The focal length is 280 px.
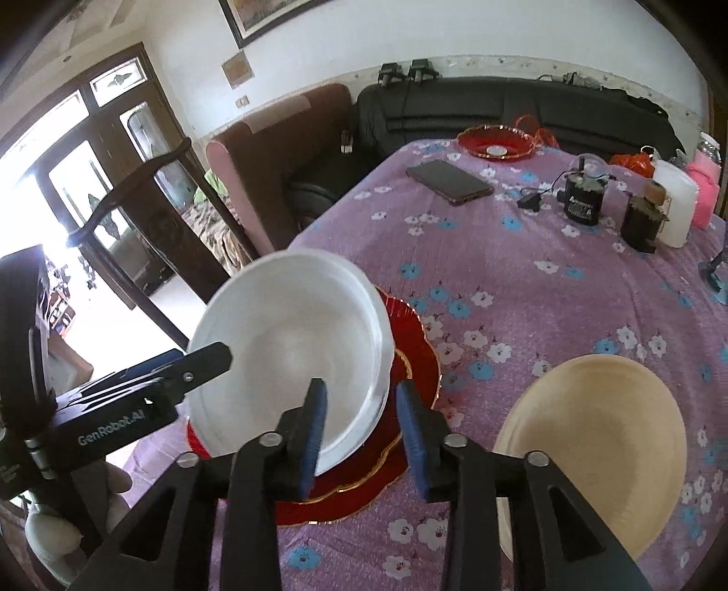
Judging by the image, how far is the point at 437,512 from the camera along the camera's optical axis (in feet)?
0.486

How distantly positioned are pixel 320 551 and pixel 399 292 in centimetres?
24.4

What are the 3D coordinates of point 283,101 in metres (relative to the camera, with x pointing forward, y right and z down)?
(1.111, -0.397, -1.110)

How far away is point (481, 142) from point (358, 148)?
1.075 meters

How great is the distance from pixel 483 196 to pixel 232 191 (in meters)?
1.178

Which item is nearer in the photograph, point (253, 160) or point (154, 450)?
point (154, 450)

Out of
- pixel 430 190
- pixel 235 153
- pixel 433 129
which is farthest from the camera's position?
pixel 433 129

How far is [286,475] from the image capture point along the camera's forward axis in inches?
2.65

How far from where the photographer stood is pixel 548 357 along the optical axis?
0.193m

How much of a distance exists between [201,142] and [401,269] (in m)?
3.253

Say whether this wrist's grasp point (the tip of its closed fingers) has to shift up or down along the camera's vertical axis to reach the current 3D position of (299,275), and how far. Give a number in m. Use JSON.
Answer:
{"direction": "up", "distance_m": 0.064}

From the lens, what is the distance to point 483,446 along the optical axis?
0.168 meters

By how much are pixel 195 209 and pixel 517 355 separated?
2677 millimetres

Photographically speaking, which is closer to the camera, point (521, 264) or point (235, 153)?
point (521, 264)

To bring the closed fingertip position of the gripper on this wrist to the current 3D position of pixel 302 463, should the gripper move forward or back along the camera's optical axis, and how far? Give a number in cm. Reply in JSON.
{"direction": "back", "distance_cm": 5.7}

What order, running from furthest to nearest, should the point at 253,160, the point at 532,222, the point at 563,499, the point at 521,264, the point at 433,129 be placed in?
the point at 433,129
the point at 253,160
the point at 532,222
the point at 521,264
the point at 563,499

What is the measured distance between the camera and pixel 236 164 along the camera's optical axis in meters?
0.999

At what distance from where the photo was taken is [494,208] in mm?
335

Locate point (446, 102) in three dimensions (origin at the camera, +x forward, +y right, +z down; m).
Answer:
(1.046, 0.432, -1.051)

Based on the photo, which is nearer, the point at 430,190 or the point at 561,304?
the point at 561,304

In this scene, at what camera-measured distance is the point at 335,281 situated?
0.181 meters

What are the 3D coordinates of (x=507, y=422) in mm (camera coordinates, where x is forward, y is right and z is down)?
(138, 86, 63)

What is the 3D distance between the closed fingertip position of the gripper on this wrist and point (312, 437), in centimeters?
4.8

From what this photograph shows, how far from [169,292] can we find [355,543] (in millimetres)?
2662

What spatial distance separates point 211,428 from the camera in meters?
0.159

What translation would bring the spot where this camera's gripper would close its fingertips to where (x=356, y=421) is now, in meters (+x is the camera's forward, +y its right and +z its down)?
(0.004, -0.003, 0.017)

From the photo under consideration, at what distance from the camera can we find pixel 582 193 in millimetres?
248
